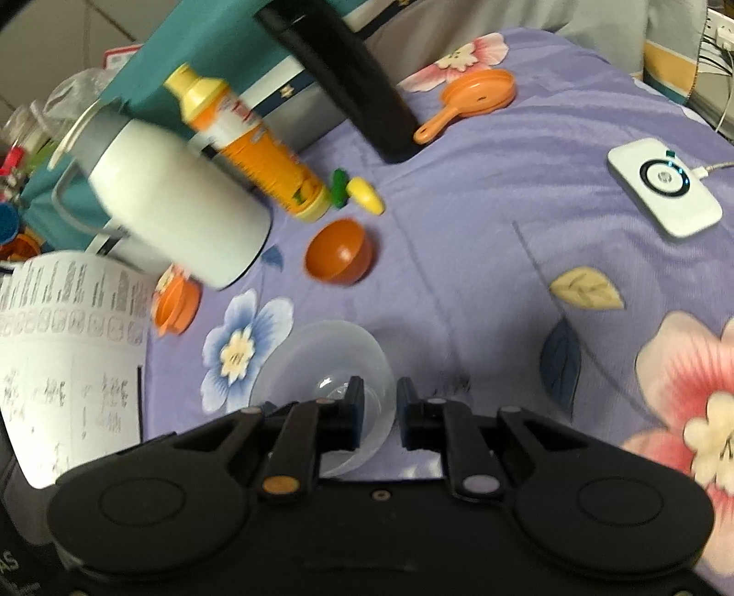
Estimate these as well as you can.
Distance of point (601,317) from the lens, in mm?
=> I'd estimate 182 mm.
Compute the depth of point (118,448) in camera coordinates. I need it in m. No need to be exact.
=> 0.39 m or so.
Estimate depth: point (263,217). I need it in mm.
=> Approximately 447 mm.
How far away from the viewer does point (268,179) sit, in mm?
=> Maybe 339 mm.
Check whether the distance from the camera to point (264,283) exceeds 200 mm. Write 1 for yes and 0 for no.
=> 1
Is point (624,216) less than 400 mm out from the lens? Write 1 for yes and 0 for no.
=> 1
